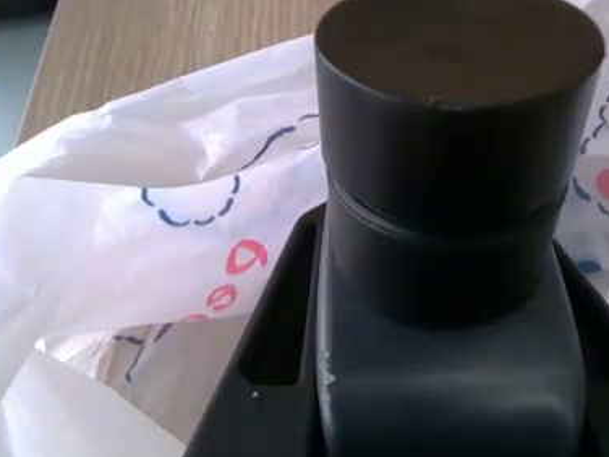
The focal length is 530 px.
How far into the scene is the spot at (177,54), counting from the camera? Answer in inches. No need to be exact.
around 11 inches

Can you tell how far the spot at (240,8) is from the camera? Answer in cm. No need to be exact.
around 29 centimeters

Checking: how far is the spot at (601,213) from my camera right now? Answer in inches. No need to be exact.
around 8 inches

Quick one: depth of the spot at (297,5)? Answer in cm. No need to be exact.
around 28 centimeters

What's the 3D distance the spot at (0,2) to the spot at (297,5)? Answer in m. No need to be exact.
around 1.51 meters

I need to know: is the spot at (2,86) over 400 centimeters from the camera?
no

